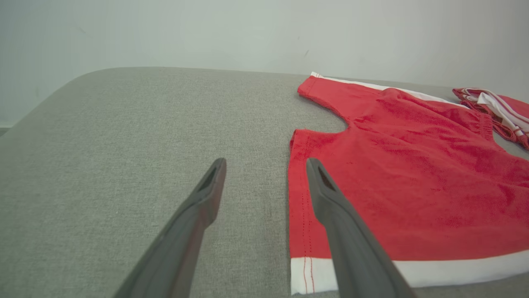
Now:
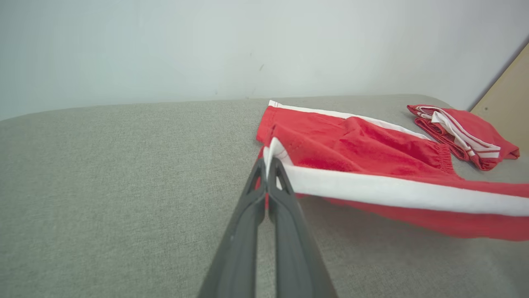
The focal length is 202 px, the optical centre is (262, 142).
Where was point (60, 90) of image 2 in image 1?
[139, 59]
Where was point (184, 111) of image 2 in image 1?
[237, 73]
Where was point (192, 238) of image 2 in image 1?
[239, 144]
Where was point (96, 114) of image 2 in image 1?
[169, 70]
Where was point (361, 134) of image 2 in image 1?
[399, 97]
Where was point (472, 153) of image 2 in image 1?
[520, 133]
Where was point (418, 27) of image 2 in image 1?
[473, 22]
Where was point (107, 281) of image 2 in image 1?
[174, 158]
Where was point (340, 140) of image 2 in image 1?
[376, 100]
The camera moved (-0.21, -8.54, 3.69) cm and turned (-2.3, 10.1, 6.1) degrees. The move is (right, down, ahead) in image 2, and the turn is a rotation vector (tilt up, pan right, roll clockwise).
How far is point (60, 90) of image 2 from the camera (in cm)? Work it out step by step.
Same point in image 1: (139, 59)
Lens distortion: too large to triangulate
Depth by eye ≈ 40.6 cm
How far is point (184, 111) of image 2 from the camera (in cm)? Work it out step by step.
Same point in image 1: (237, 73)
Lens distortion: small
With the camera's turn undone = (237, 73) rotated by (2.3, -10.1, -6.1) degrees = (191, 66)
Disparity in y = 66 - 111 = -45 px
Pixels from centre = 66 - 142 = -76 px
Depth = (focal length × move down - pixels from centre × move ahead) / disparity = (202 × (-8.54) - (-76) × 3.69) / (-45) = (-1725.08 - (-280.44)) / (-45) = -1444.64 / (-45) = 32.1 cm
